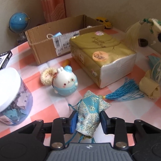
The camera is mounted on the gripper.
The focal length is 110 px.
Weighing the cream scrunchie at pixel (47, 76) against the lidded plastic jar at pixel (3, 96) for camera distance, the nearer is the lidded plastic jar.
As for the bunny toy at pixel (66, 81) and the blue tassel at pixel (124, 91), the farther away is the blue tassel.
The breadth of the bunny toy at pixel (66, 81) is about 4.7 centimetres.
